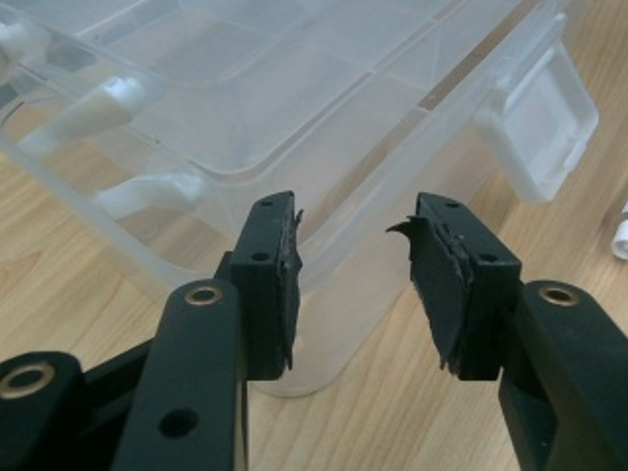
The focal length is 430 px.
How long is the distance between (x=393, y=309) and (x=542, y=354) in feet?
0.493

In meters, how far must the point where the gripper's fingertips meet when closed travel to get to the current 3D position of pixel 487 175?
0.180

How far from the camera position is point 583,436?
5.1 centimetres

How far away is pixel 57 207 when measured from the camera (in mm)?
292

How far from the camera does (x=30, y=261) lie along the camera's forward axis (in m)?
0.264

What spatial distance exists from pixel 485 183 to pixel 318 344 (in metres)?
0.144

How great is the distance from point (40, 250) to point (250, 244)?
0.792 ft

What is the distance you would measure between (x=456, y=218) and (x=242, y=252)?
0.155 feet

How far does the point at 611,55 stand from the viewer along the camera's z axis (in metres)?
0.334

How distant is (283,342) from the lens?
0.085m

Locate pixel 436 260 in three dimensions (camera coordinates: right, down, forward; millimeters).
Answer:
(26, 5, 91)

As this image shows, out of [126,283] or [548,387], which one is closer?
[548,387]

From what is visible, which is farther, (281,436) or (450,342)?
(281,436)

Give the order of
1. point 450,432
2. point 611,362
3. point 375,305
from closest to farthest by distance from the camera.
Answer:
point 611,362, point 450,432, point 375,305

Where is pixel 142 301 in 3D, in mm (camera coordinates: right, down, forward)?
(-94, 36, 235)

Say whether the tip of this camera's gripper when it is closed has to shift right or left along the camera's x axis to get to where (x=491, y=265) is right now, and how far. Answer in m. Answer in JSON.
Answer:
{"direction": "right", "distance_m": 0.019}

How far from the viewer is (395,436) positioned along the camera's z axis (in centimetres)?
17.6

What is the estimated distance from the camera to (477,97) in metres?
0.163

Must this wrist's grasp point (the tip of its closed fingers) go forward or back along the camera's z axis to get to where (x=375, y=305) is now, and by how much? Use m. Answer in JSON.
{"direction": "forward", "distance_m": 0.101}

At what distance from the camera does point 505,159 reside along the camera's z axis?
182 millimetres

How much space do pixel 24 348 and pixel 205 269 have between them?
3.94 inches

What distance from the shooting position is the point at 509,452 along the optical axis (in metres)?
0.166

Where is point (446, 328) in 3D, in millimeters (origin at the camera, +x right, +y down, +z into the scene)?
(27, 19, 86)

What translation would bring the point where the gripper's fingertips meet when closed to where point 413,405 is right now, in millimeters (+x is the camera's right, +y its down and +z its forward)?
(30, 72, 72)

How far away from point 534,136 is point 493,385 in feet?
0.362

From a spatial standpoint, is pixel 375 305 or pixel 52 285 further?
pixel 52 285

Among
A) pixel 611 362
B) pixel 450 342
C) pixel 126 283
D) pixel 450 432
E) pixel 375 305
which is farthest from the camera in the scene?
pixel 126 283
